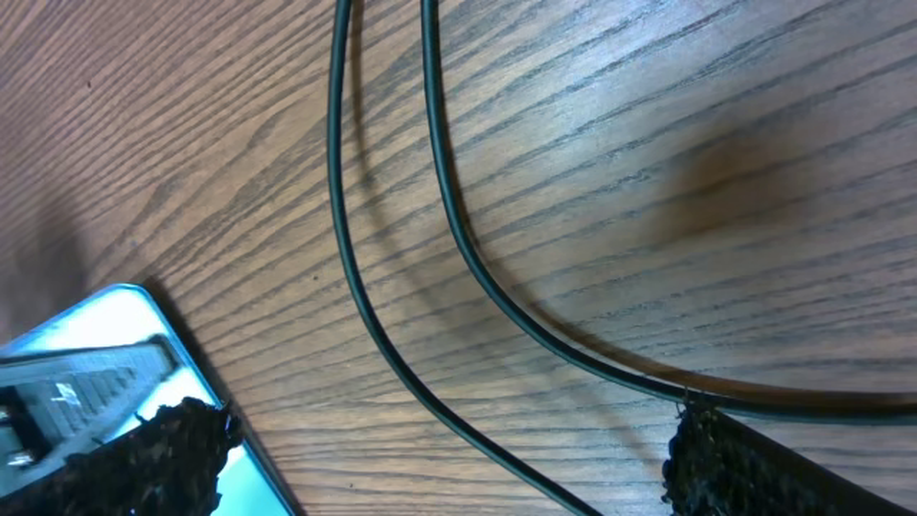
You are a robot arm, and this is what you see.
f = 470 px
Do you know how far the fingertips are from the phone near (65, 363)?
I estimate 0.207 m.

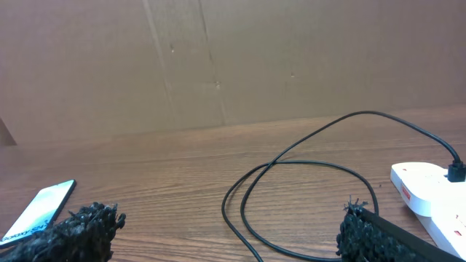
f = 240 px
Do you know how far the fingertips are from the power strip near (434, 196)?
I estimate 0.277 m.

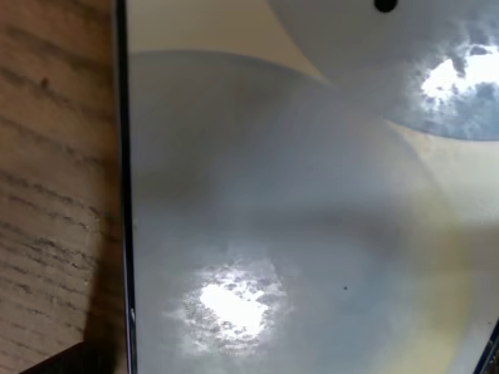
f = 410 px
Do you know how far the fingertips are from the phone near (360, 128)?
I estimate 0.056 m.

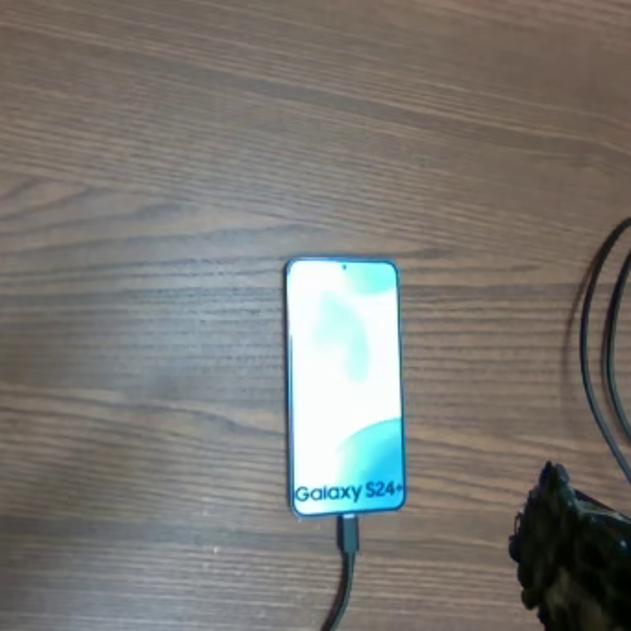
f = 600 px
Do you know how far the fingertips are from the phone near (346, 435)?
I estimate 0.287 m.

